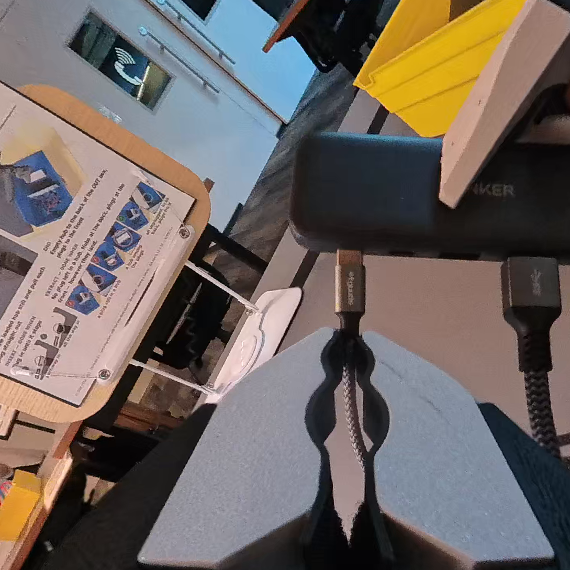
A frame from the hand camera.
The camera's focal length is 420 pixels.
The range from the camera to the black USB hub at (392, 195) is 134 mm.
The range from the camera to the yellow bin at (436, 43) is 367 mm.
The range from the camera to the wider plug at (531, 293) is 114 mm.
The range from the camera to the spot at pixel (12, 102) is 555 mm.
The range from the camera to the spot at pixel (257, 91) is 5291 mm.
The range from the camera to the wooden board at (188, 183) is 579 mm.
